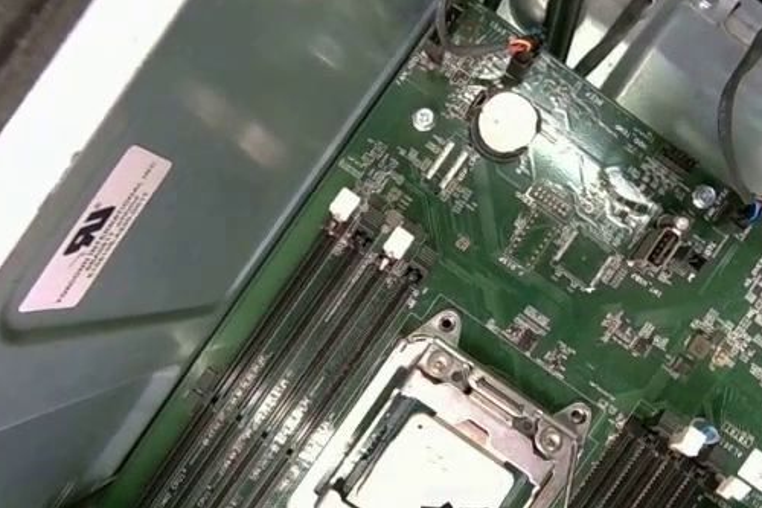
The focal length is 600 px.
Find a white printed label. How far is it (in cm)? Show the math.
Pixel: (70, 273)
Endpoints: (45, 311), (152, 153)
Apparent size = sqrt((152 - 45)^2 + (311 - 153)^2) = 191 px
Physical size: about 3.0 cm
Depth = focal length * physical size / apparent size = 600 * 3.0 / 191 = 9.4 cm
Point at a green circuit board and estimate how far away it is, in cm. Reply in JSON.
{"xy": [720, 336], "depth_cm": 21.0}
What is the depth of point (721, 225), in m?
0.210
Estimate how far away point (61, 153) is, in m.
0.057
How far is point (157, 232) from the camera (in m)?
0.116
